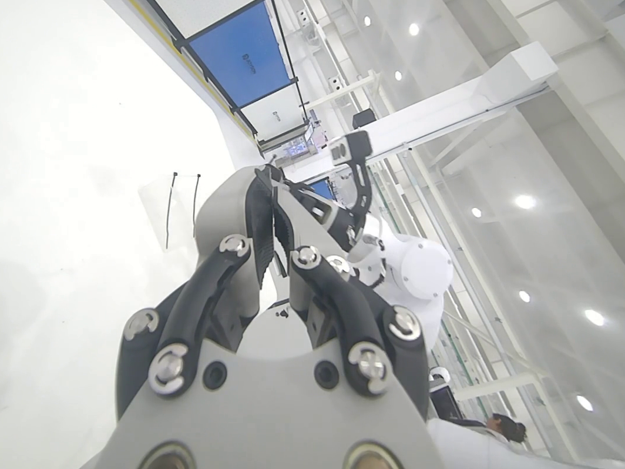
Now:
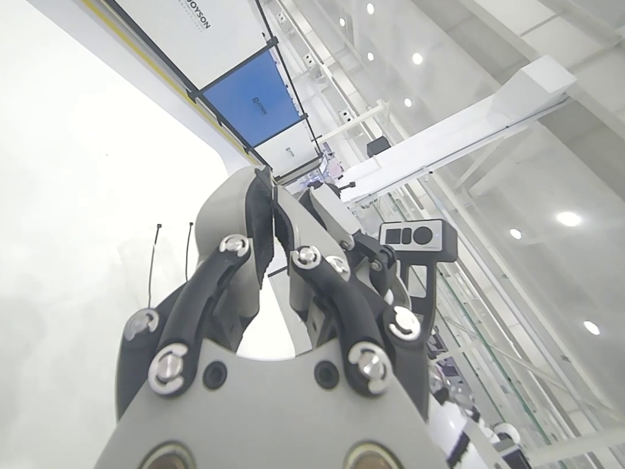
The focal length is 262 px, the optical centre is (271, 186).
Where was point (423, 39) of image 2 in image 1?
[423, 8]
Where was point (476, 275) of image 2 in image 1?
hidden
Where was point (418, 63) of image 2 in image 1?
[414, 35]
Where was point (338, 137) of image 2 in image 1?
[326, 106]
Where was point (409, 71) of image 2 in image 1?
[403, 42]
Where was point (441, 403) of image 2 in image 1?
hidden
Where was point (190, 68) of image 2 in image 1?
[177, 13]
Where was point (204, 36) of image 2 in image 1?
out of view
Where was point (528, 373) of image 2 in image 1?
[465, 330]
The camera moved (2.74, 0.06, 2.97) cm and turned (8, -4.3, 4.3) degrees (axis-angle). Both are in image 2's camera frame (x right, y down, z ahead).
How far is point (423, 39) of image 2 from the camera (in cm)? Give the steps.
Match in image 1: (423, 8)
Lens distortion: small
Without the rotation = (423, 8) rotated by (-8, 4.3, -4.3) degrees = (424, 40)
Shift in x = 424 - 423 = 1 px, too small to triangulate
Depth by eye ≈ 376.1 cm
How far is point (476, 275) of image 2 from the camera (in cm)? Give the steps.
Match in image 1: hidden, so can't triangulate
Depth by eye ≈ 443.4 cm
